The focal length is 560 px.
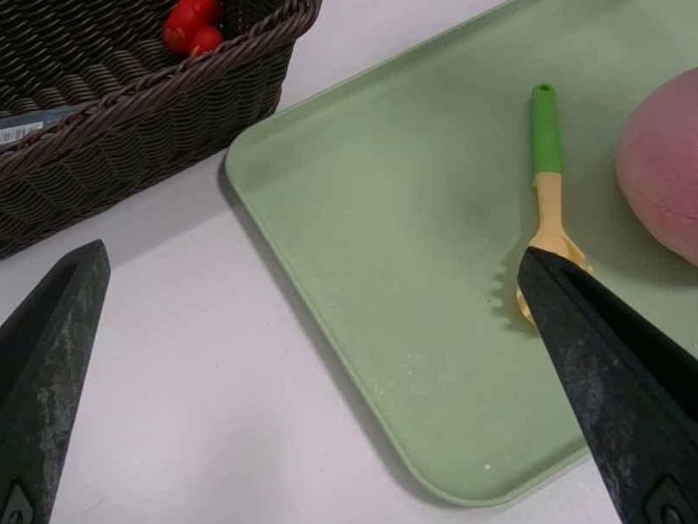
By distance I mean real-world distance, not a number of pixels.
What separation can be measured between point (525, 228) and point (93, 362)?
26.1cm

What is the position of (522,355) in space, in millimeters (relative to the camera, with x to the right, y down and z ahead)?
(87, 48, 296)

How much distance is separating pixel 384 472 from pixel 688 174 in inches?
7.70

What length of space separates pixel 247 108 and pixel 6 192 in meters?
0.15

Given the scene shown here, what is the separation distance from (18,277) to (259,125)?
187mm

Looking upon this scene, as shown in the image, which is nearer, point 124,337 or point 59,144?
point 59,144

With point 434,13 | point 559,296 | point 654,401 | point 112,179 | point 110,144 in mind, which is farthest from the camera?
point 434,13

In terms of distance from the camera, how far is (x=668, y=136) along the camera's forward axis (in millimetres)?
286

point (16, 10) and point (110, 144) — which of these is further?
point (16, 10)

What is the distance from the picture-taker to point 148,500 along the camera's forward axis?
10.37 inches

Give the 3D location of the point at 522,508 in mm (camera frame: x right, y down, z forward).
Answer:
(78, 113, 262)

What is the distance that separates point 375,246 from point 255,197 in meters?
0.09

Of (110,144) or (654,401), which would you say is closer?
(654,401)

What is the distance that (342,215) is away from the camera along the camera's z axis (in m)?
0.34

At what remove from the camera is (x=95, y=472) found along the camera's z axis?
27.0cm

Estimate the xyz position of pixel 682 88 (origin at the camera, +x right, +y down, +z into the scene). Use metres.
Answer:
(0.160, -0.084, 0.294)

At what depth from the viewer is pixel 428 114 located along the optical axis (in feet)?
1.25

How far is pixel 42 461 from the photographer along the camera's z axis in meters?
0.08

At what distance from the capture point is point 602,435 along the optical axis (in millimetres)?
98

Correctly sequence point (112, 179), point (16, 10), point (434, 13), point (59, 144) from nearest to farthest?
1. point (59, 144)
2. point (112, 179)
3. point (16, 10)
4. point (434, 13)

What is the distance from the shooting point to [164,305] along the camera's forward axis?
31.9 centimetres

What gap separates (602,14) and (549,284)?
1.252ft

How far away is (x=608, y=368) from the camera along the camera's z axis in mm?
94
